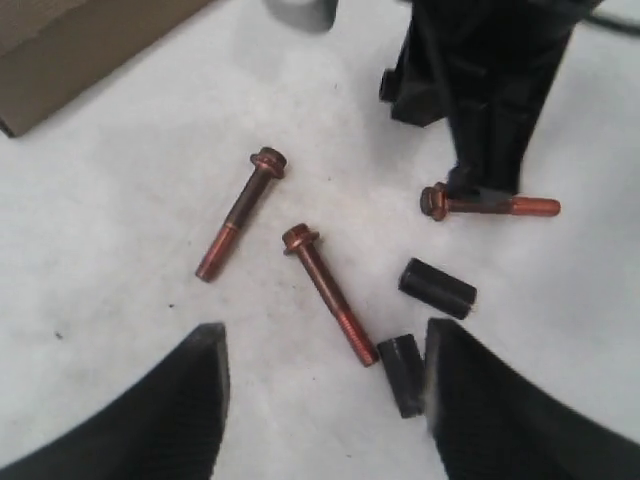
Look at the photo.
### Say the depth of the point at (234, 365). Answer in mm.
231 mm.

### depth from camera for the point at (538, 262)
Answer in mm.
260 mm or so.

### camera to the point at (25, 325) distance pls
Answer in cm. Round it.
Somewhere near 23 cm.

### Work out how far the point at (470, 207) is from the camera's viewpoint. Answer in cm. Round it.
About 26 cm.

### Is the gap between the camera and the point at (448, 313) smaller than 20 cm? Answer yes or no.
No

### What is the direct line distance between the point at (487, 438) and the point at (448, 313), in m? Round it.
approx 0.16 m

